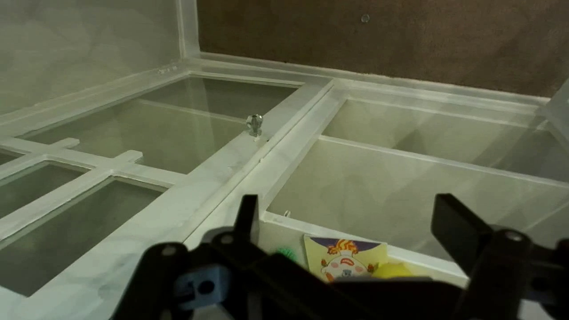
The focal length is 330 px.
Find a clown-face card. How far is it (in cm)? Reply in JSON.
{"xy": [340, 258], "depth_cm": 41.1}
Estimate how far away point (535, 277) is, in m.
0.112
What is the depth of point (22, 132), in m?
0.593
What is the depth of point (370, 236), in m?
0.716
